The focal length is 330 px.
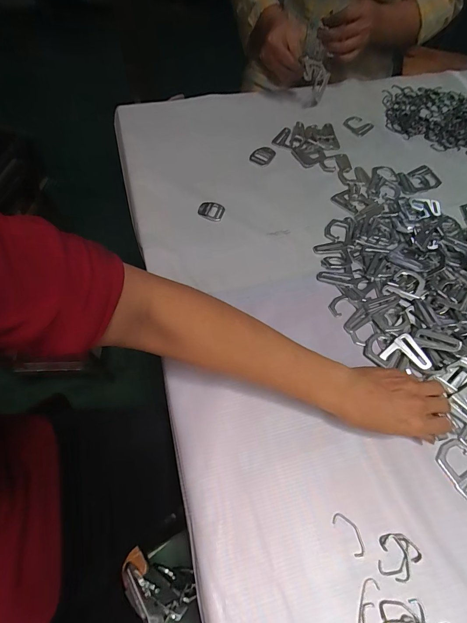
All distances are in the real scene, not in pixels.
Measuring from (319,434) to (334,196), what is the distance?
1.258 feet

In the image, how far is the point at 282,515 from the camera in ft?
1.03

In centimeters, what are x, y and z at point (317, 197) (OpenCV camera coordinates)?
(13.8, -18.7, 53.9)

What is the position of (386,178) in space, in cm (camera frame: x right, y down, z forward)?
(26.4, -22.8, 56.7)

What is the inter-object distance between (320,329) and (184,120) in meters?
0.59

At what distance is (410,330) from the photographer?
1.350 ft

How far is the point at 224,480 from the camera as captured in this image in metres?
0.33

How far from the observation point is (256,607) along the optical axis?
0.28 meters

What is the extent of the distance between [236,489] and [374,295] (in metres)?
0.30

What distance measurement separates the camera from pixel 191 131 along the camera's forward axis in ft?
2.50

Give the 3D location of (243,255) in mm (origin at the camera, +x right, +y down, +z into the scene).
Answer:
(14, -79, 462)

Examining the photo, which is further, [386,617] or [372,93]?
[372,93]

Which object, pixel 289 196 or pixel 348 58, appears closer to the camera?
pixel 289 196

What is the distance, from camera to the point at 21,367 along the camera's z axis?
3.484 ft

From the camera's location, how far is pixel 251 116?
75.0 cm

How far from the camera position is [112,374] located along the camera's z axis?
119.1 centimetres

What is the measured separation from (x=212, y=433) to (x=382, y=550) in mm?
193

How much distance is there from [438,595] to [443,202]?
0.54m

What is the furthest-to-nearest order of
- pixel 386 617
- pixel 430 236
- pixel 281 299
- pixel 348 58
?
1. pixel 348 58
2. pixel 430 236
3. pixel 281 299
4. pixel 386 617

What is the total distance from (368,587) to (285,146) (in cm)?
63.7

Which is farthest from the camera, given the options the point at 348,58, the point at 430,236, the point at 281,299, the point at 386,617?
the point at 348,58

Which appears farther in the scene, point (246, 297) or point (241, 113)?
point (241, 113)

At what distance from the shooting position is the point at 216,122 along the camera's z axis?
756mm
